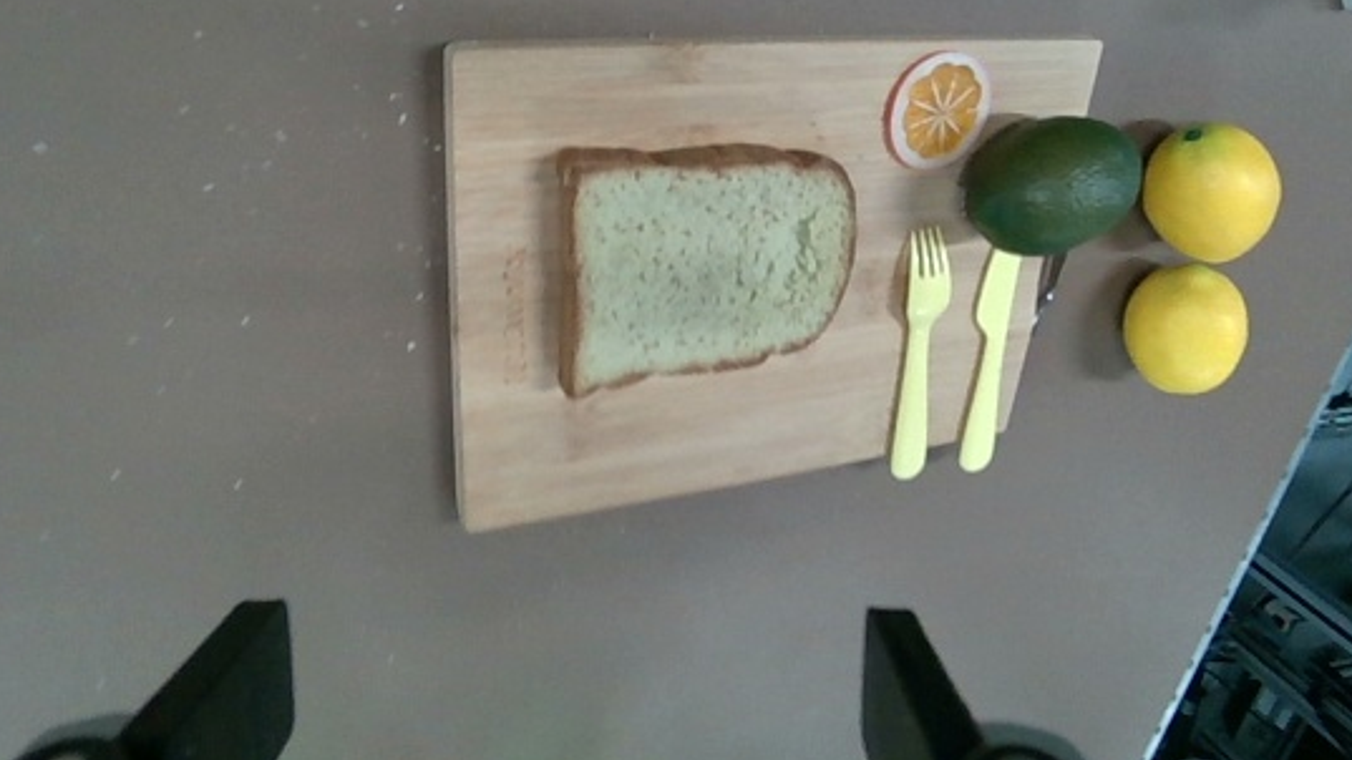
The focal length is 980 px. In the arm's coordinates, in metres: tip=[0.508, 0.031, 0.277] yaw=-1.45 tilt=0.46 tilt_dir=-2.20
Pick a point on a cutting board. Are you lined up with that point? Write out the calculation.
Cutting board: pixel (540, 454)
Spot straight below the gripper: (386, 162)
Gap right in the image ≈ 0.055 m
Gap up in the image ≈ -0.152 m
Image right, in the arm's axes = (cos(yaw), sin(yaw)) = (cos(-1.45), sin(-1.45)) = (0.121, -0.993)
Image up, in the arm's axes = (-sin(yaw), cos(yaw)) = (0.993, 0.121)
Move = gap right * image right + gap up * image up = 0.055 * (0.121, -0.993) + (-0.152) * (0.993, 0.121) = (-0.144, -0.073) m
Goal = tip + move = (0.508, 0.031) + (-0.144, -0.073) = (0.364, -0.042) m
Length of the move = sqrt((-0.144)^2 + (-0.073)^2) = 0.161 m
Lined up (within 0.02 m)? 0.161 >= 0.02, so no
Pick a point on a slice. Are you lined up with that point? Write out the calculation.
Slice: pixel (708, 252)
Spot straight below the gripper: (386, 162)
Gap right in the image ≈ 0.133 m
Gap up in the image ≈ -0.048 m
Image right, in the arm's axes = (cos(yaw), sin(yaw)) = (cos(-1.45), sin(-1.45)) = (0.121, -0.993)
Image up, in the arm's axes = (-sin(yaw), cos(yaw)) = (0.993, 0.121)
Move = gap right * image right + gap up * image up = 0.133 * (0.121, -0.993) + (-0.048) * (0.993, 0.121) = (-0.032, -0.138) m
Goal = tip + move = (0.508, 0.031) + (-0.032, -0.138) = (0.476, -0.107) m
Length of the move = sqrt((-0.032)^2 + (-0.138)^2) = 0.142 m
Lined up (within 0.02 m)? 0.142 >= 0.02, so no
